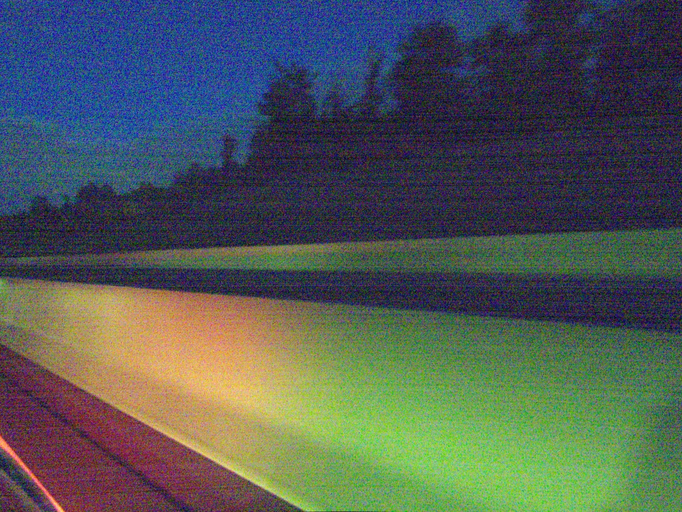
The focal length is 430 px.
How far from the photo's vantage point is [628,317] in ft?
8.72

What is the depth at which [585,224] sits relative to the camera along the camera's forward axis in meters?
22.7

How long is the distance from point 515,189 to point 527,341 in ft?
98.6

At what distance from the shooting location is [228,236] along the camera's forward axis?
47.4 metres

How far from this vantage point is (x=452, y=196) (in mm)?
32423

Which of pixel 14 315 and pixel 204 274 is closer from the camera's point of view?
pixel 204 274

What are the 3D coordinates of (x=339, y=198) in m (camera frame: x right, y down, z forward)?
(-0.20, -5.59, 42.64)

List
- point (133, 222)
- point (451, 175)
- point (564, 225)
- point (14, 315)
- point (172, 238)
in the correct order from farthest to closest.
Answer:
point (133, 222), point (172, 238), point (451, 175), point (564, 225), point (14, 315)

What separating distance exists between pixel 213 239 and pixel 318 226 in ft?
52.3

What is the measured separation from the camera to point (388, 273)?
4422 millimetres

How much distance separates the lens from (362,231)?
33769 millimetres

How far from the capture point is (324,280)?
5160mm

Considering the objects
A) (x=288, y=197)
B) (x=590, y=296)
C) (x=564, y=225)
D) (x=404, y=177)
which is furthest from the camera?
(x=288, y=197)

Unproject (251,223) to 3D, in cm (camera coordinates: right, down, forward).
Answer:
(-992, -346, 4734)

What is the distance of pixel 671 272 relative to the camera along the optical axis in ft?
9.66

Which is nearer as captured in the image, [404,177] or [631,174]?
[631,174]

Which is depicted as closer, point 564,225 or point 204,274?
point 204,274

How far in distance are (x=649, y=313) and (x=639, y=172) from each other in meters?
27.3

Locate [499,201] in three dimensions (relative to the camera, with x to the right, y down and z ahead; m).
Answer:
(10.80, -3.61, 28.82)

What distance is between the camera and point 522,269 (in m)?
3.64

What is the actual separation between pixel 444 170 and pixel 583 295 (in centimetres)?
3525

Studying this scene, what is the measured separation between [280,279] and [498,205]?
84.4 ft

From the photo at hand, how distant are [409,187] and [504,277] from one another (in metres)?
34.2
